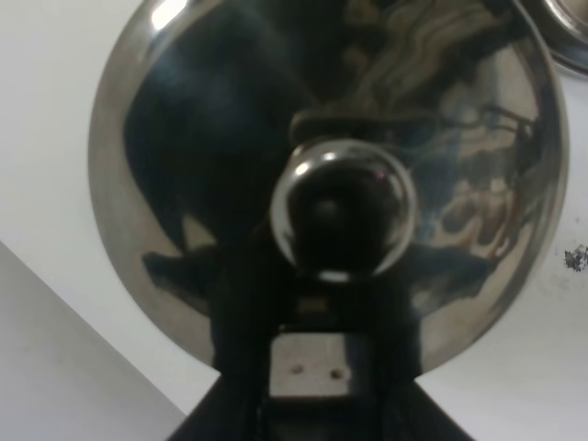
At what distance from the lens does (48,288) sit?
44.8 cm

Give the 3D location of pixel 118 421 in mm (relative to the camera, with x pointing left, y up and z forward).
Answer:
(131, -154, 425)

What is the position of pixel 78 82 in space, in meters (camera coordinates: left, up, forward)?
(0.110, 0.069, 0.289)

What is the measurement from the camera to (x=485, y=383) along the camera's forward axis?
25.7cm

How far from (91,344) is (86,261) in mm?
95

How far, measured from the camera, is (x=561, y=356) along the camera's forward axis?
0.747 ft

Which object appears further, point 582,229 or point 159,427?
point 159,427

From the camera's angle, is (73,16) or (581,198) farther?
(73,16)

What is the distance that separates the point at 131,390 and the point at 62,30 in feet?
0.921

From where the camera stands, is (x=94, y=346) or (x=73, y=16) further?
(x=94, y=346)

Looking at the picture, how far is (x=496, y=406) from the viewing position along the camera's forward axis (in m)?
0.263

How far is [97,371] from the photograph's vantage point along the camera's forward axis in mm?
436

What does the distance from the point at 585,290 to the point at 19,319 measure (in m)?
0.385

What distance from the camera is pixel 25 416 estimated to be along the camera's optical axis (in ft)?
1.297

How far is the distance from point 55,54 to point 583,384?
290mm

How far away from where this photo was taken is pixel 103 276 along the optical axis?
1.250 ft

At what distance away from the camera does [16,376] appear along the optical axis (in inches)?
15.98
